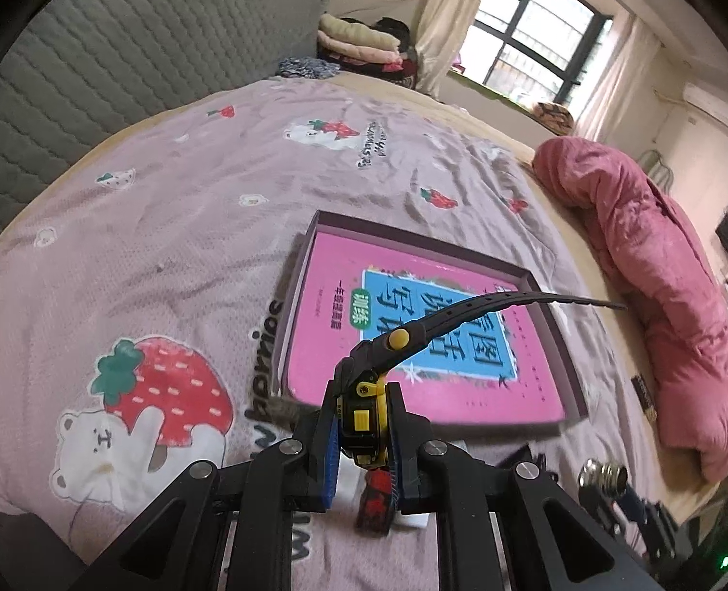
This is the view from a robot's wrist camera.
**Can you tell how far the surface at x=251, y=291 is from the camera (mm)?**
259

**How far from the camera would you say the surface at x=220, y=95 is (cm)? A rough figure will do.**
58

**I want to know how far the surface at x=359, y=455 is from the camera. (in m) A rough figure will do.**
0.10

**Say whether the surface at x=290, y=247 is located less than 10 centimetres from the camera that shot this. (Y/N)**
N

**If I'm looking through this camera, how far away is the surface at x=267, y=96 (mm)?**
598

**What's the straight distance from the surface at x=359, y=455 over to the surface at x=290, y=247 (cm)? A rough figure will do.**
25

